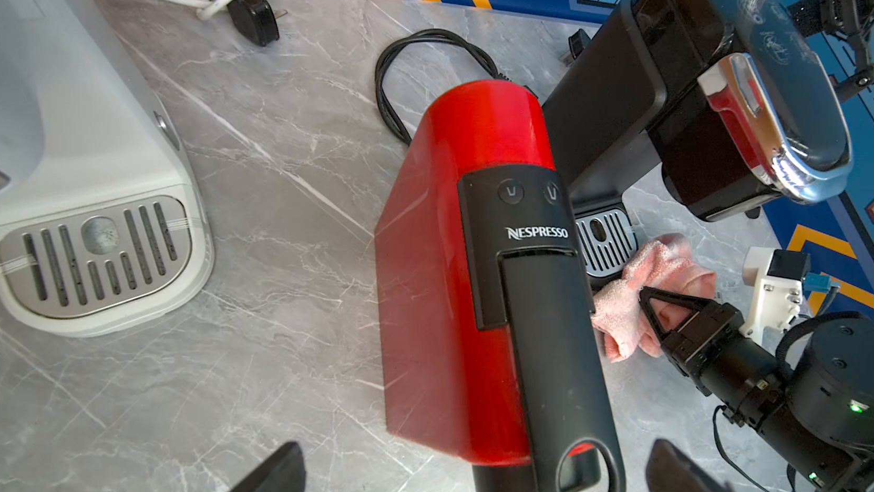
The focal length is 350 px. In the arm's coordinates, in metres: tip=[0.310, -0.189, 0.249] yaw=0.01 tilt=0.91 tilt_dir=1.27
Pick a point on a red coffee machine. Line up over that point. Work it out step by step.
Red coffee machine: pixel (495, 384)
Where the gripper would land: (379, 426)
Offset right in the picture ≈ 0.026 m
Offset up in the picture ≈ 0.022 m
Picture right, in the arm's axes = (cos(yaw), sin(yaw)) = (cos(0.01), sin(0.01)) = (1.000, 0.010)
Picture up, in the arm's axes = (-sin(yaw), cos(yaw)) = (-0.010, 1.000)
Move = offset right · picture right + offset up · picture up = 0.026 · (1.000, 0.010) + 0.022 · (-0.010, 1.000) = (0.026, 0.022) m
New position = tip + move = (0.310, -0.189) + (0.026, 0.022) = (0.336, -0.167) m
Distance to move = √(0.026² + 0.022²) = 0.034 m
Already lined up (within 0.02 m)? 0.034 ≥ 0.02, so no
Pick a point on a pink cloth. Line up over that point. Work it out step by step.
Pink cloth: pixel (663, 266)
Where the gripper would land: (379, 426)
Offset right in the picture ≈ 0.279 m
Offset up in the picture ≈ 0.147 m
Picture right, in the arm's axes = (cos(yaw), sin(yaw)) = (cos(0.01), sin(0.01)) = (1.000, 0.010)
Picture up, in the arm's axes = (-sin(yaw), cos(yaw)) = (-0.010, 1.000)
Move = offset right · picture right + offset up · picture up = 0.279 · (1.000, 0.010) + 0.147 · (-0.010, 1.000) = (0.278, 0.150) m
New position = tip + move = (0.310, -0.189) + (0.278, 0.150) = (0.588, -0.039) m
Distance to move = √(0.278² + 0.150²) = 0.316 m
Already lined up (within 0.02 m)? 0.316 ≥ 0.02, so no
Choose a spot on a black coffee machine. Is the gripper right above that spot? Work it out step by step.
Black coffee machine: pixel (698, 86)
Where the gripper would land: (379, 426)
Offset right in the picture ≈ 0.174 m
Offset up in the picture ≈ 0.209 m
Picture right, in the arm's axes = (cos(yaw), sin(yaw)) = (cos(0.01), sin(0.01)) = (1.000, 0.010)
Picture up, in the arm's axes = (-sin(yaw), cos(yaw)) = (-0.010, 1.000)
Move = offset right · picture right + offset up · picture up = 0.174 · (1.000, 0.010) + 0.209 · (-0.010, 1.000) = (0.172, 0.211) m
New position = tip + move = (0.310, -0.189) + (0.172, 0.211) = (0.482, 0.022) m
Distance to move = √(0.172² + 0.211²) = 0.272 m
Lined up (within 0.02 m)? 0.272 ≥ 0.02, so no
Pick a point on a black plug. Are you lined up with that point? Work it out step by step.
Black plug: pixel (249, 9)
Where the gripper would land: (379, 426)
Offset right in the picture ≈ -0.158 m
Offset up in the picture ≈ 0.342 m
Picture right, in the arm's axes = (cos(yaw), sin(yaw)) = (cos(0.01), sin(0.01)) = (1.000, 0.010)
Picture up, in the arm's axes = (-sin(yaw), cos(yaw)) = (-0.010, 1.000)
Move = offset right · picture right + offset up · picture up = -0.158 · (1.000, 0.010) + 0.342 · (-0.010, 1.000) = (-0.161, 0.340) m
New position = tip + move = (0.310, -0.189) + (-0.161, 0.340) = (0.149, 0.151) m
Distance to move = √((-0.161)² + 0.340²) = 0.376 m
Lined up (within 0.02 m)? 0.376 ≥ 0.02, so no
